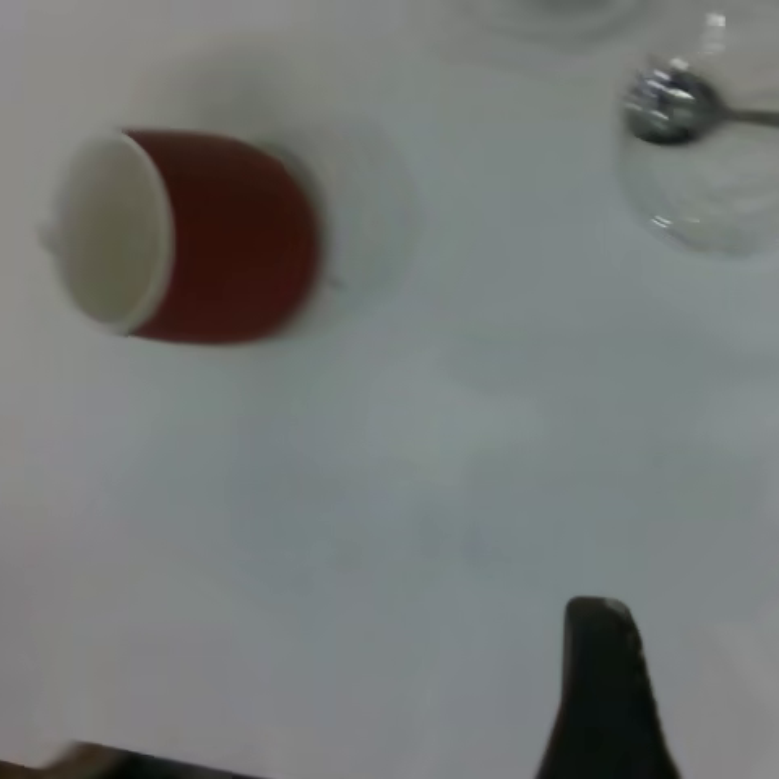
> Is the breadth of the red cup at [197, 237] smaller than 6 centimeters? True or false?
false
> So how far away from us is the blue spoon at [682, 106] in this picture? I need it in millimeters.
360 millimeters
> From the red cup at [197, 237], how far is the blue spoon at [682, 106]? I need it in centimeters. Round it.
19 centimeters
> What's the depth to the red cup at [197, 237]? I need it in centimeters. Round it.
39 centimeters
